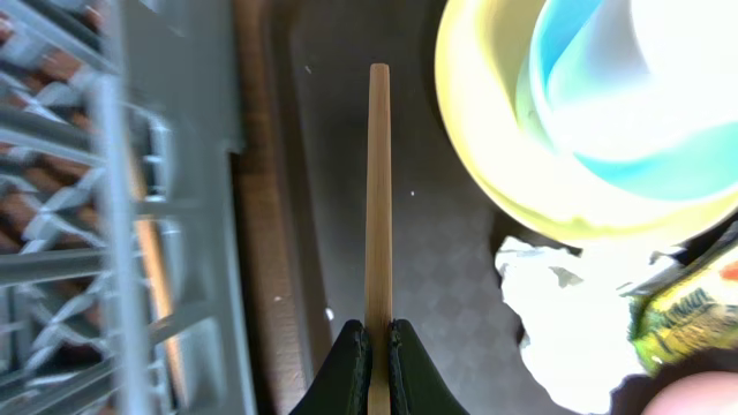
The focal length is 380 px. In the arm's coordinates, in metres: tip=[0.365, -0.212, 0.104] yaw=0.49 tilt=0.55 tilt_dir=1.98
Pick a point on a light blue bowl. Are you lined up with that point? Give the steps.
Light blue bowl: pixel (687, 173)
Going straight down, the gripper lands at: (359, 290)
Gap right in the image ≈ 0.147 m
Gap up in the image ≈ 0.057 m
Image right, in the arm's axes = (cos(yaw), sin(yaw)) = (cos(0.49), sin(0.49)) = (0.882, 0.471)
Image up, in the arm's axes = (-sin(yaw), cos(yaw)) = (-0.471, 0.882)
Move = gap right * image right + gap up * image up = 0.147 * (0.882, 0.471) + 0.057 * (-0.471, 0.882) = (0.103, 0.120) m
New position = tip + move = (0.365, -0.212) + (0.103, 0.120) = (0.468, -0.092) m
Distance to move = sqrt(0.103^2 + 0.120^2) = 0.158 m
Lined up (within 0.02 m)? 0.158 >= 0.02, so no
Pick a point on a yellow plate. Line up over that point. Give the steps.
Yellow plate: pixel (551, 195)
Going straight down, the gripper lands at: (359, 290)
Gap right in the image ≈ 0.100 m
Gap up in the image ≈ 0.051 m
Image right, in the arm's axes = (cos(yaw), sin(yaw)) = (cos(0.49), sin(0.49)) = (0.882, 0.471)
Image up, in the arm's axes = (-sin(yaw), cos(yaw)) = (-0.471, 0.882)
Move = gap right * image right + gap up * image up = 0.100 * (0.882, 0.471) + 0.051 * (-0.471, 0.882) = (0.064, 0.092) m
New position = tip + move = (0.365, -0.212) + (0.064, 0.092) = (0.429, -0.120) m
Distance to move = sqrt(0.064^2 + 0.092^2) = 0.112 m
Lined up already (within 0.02 m)? 0.112 >= 0.02, so no
